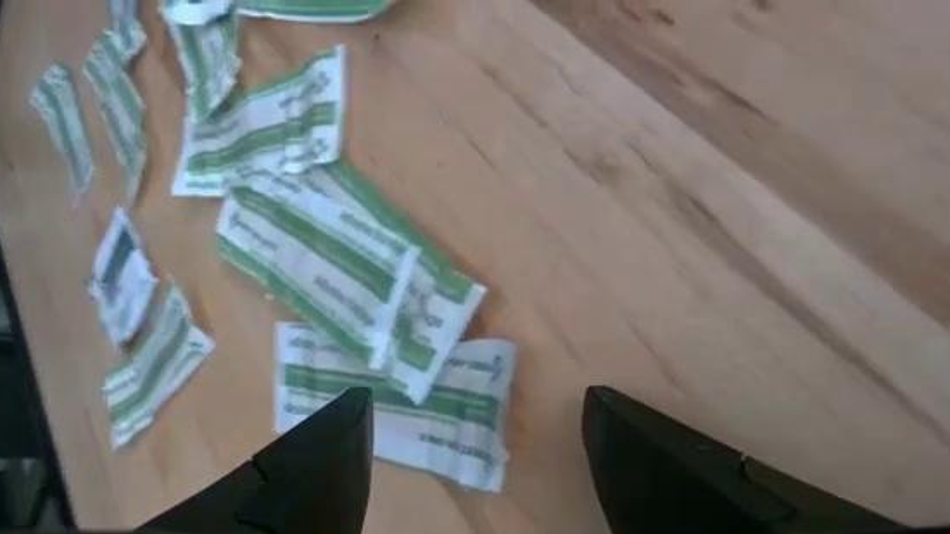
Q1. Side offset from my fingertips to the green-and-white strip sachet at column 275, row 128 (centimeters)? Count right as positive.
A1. -6.1

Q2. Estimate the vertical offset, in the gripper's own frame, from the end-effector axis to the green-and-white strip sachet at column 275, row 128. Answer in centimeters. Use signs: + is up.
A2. 4.8

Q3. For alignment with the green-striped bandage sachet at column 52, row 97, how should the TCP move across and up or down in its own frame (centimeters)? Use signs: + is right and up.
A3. -22.7, 5.9

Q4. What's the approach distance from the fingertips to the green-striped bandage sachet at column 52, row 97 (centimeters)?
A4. 24.0

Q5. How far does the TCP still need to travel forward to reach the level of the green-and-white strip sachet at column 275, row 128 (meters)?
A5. 0.091

